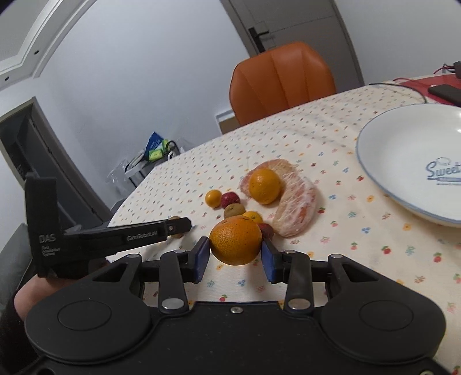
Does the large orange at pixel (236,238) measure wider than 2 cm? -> Yes.
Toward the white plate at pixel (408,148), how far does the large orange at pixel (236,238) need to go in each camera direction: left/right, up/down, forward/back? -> 19.9 cm to the right, 7.6 cm up and 6.4 cm forward.
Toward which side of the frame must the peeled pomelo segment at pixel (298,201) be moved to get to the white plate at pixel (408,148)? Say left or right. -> Right.
